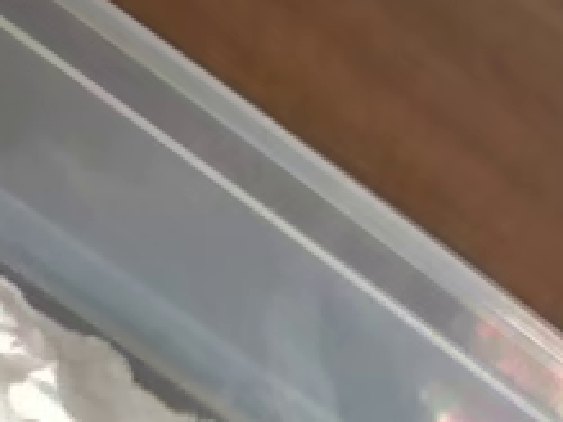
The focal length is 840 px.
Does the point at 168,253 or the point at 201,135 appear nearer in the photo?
the point at 201,135

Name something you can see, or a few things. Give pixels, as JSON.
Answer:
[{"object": "clear tub", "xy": [361, 292]}]

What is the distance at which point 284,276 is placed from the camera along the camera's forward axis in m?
0.186

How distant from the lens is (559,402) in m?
0.174

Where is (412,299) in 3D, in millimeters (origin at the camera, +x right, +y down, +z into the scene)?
(24, 18, 170)

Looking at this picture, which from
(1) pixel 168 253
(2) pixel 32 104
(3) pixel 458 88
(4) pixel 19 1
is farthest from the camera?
(3) pixel 458 88

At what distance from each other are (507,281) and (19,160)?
0.602ft

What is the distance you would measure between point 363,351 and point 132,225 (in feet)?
0.200

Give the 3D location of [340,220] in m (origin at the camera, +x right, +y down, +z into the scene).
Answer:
(0.010, 0.002, 0.165)

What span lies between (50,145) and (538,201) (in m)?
0.207

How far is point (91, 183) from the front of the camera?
19.5 centimetres

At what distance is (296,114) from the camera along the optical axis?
29.8 cm

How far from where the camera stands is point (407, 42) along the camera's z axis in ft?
1.101

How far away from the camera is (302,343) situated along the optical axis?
211 millimetres

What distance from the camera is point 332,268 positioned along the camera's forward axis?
0.572ft

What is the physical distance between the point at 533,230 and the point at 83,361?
19.1 cm

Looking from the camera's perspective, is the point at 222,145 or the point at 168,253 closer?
the point at 222,145

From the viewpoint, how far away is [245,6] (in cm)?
30.6
